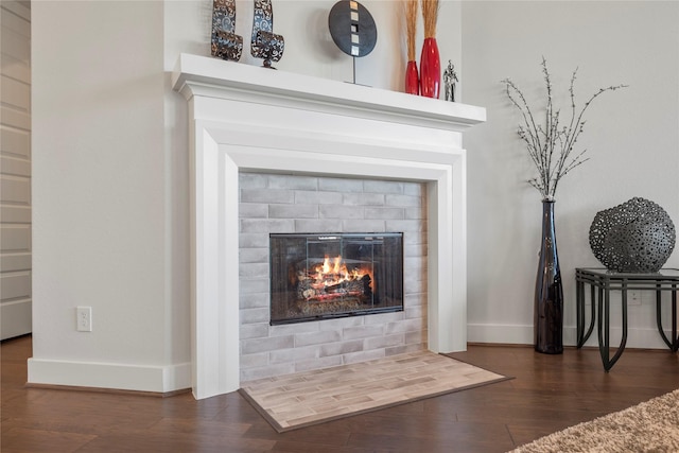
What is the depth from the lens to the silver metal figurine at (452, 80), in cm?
281.4
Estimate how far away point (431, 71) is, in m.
2.703
